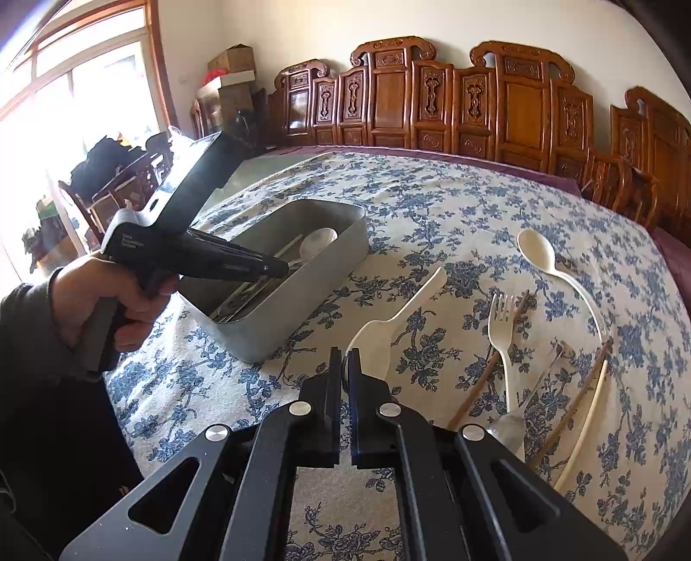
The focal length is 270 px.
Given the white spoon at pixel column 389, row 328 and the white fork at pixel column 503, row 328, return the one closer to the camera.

The white spoon is closer to the camera.

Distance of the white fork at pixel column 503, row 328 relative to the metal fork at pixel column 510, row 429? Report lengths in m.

Estimated: 0.100 metres.

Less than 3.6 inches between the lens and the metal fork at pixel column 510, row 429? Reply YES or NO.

NO

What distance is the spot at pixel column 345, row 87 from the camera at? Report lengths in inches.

49.7 inches.

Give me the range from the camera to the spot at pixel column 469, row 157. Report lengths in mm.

I'd estimate 1026 millimetres.

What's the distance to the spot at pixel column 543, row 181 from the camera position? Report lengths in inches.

About 30.1 inches.

